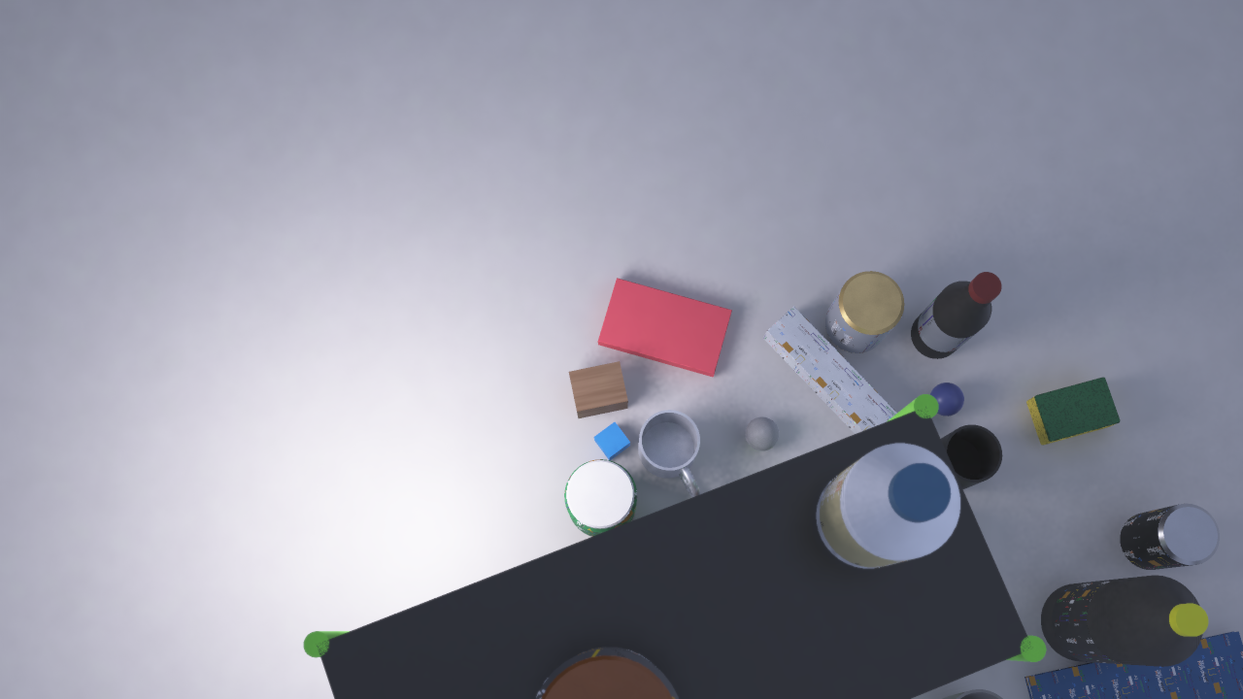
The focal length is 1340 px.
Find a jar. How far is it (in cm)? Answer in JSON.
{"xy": [600, 496], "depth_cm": 144.7}
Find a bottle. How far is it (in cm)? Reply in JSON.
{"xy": [955, 316], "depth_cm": 144.5}
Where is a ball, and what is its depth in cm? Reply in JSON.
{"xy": [948, 398], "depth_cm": 154.8}
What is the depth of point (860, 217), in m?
1.635
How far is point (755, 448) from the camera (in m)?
1.552
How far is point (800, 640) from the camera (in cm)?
83.0
